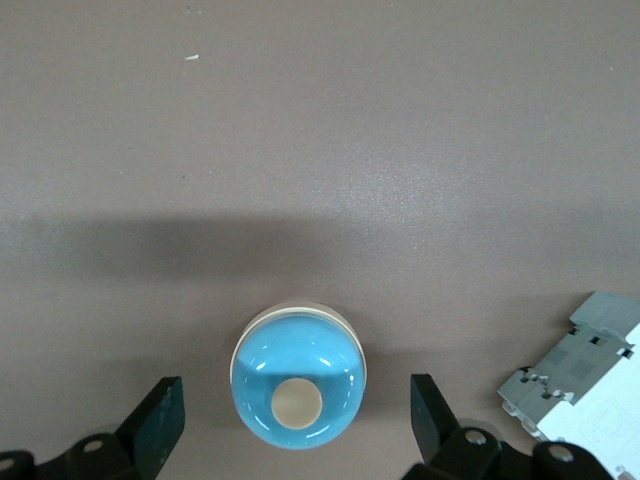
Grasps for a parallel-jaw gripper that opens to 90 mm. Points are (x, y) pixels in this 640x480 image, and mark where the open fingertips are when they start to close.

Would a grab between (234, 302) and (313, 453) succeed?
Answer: Yes

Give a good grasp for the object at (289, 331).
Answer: [[212, 362], [387, 367]]

